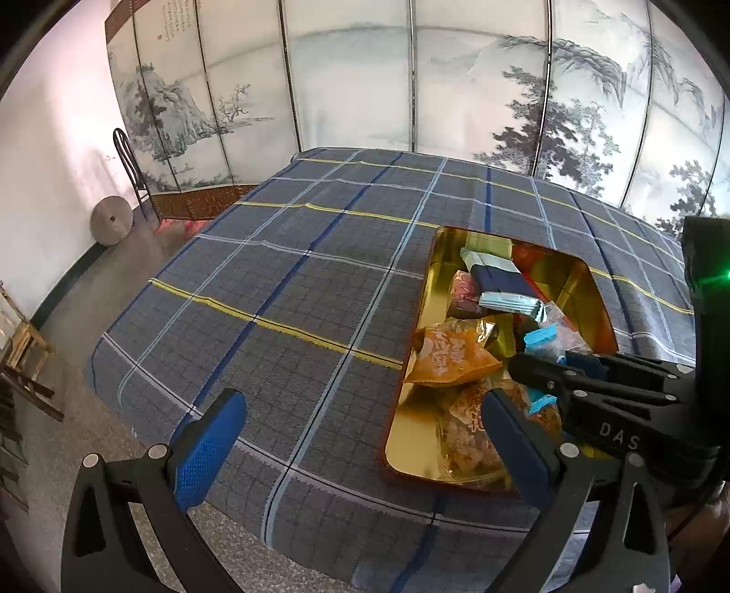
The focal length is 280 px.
In terms of distance from the camera, does the tray seen at (x=424, y=292) exceed the blue packet seen at (x=541, y=340)?
[1] No
[2] Yes
2

how much further is the painted folding screen seen at (x=411, y=82) than the spot at (x=551, y=366) from the cam
[1] 28.6 centimetres
[2] 64.8 centimetres
[3] 43.0 centimetres
2

How far from the spot at (x=236, y=96) is the tray seen at (x=424, y=292)?
[1] 137.4 centimetres
[2] 309.4 centimetres
[3] 91.6 centimetres
[4] 206.2 centimetres
1

Out of the blue-grey plaid cloth seen at (x=297, y=283) and the spot at (x=439, y=420), which one is the farther away?
[1] the spot at (x=439, y=420)
[2] the blue-grey plaid cloth seen at (x=297, y=283)
2

Is it the spot at (x=236, y=96) or the spot at (x=294, y=529) that's closer to the camera?
[1] the spot at (x=294, y=529)
[2] the spot at (x=236, y=96)
1

What is the depth value of the spot at (x=444, y=396)?
[1] 31.8 centimetres
[2] 18.5 centimetres
[3] 54.6 centimetres
[4] 93.7 centimetres
2

The spot at (x=396, y=494) vs the spot at (x=310, y=381), which is nearer the lens?
[1] the spot at (x=310, y=381)
[2] the spot at (x=396, y=494)
2

